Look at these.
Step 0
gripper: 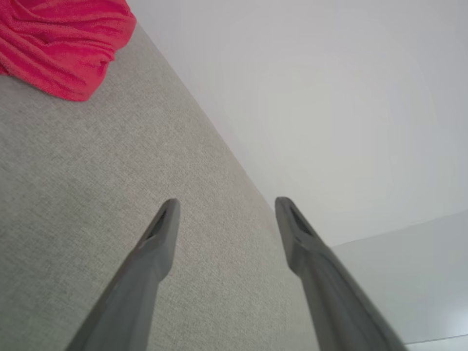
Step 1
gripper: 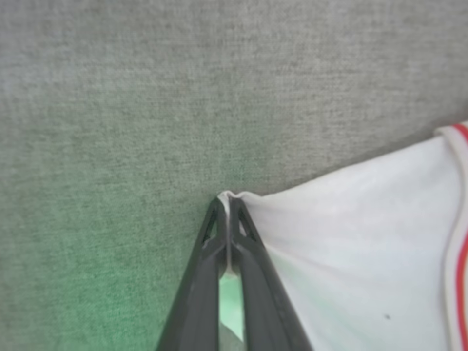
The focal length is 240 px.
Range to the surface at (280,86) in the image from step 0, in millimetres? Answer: 514 mm.
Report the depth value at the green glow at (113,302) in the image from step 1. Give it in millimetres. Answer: 94 mm.
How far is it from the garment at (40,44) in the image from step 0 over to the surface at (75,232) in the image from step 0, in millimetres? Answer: 132 mm.
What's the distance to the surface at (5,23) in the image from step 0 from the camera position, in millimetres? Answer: 138 mm.
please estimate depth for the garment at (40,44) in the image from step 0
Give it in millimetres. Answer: 156 mm.
